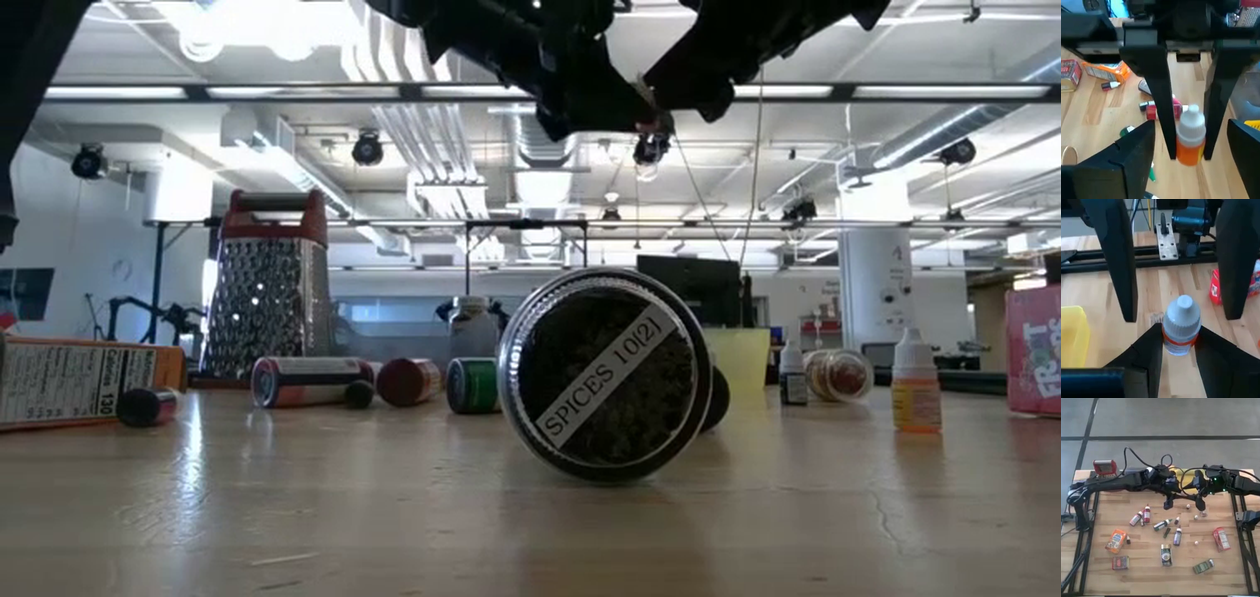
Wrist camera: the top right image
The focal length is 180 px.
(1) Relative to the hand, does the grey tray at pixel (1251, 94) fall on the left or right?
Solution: Right.
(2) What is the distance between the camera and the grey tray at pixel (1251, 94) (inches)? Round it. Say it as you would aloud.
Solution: Nineteen inches.
